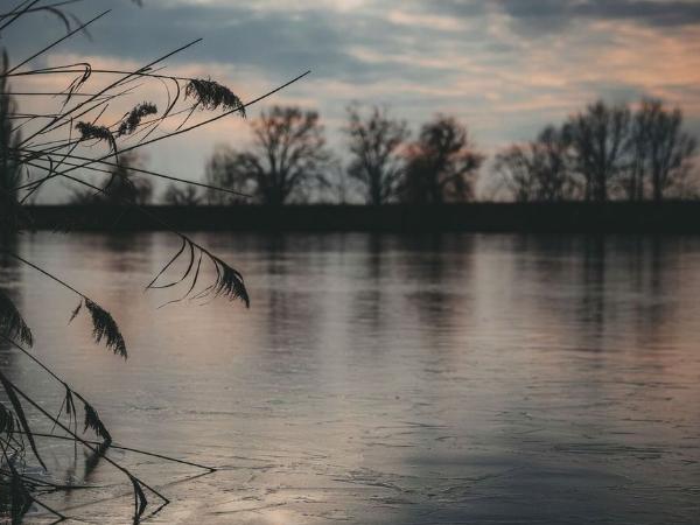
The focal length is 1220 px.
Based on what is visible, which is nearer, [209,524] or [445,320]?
[209,524]

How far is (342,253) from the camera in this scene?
40.4 metres

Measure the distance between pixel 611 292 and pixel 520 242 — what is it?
3691cm

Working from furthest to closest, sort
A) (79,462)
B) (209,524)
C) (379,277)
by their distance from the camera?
1. (379,277)
2. (79,462)
3. (209,524)

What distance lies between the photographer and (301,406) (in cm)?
805

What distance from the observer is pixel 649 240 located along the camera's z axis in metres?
59.8

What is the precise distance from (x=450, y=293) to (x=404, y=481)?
1417cm

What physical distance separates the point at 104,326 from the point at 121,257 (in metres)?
30.4

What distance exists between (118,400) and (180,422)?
3.21ft

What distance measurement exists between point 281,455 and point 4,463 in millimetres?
1409

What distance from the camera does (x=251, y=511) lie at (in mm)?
5207

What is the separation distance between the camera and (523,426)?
737 cm

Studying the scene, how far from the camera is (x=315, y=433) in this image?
23.1 ft

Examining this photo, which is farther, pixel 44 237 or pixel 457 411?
pixel 44 237

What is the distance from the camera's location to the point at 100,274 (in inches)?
988

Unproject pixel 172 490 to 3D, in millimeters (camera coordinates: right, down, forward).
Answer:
(-814, 1043, 5567)

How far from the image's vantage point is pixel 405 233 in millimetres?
79567

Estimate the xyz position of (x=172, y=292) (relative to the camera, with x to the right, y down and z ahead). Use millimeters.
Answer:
(-3029, 507, 20729)

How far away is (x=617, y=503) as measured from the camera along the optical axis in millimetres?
5431

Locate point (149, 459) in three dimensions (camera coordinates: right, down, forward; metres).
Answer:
(-1.03, 1.01, 6.24)

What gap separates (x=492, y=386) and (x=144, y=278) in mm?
15600

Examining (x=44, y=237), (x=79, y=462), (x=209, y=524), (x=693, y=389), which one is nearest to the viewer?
(x=209, y=524)

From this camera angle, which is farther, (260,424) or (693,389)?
(693,389)
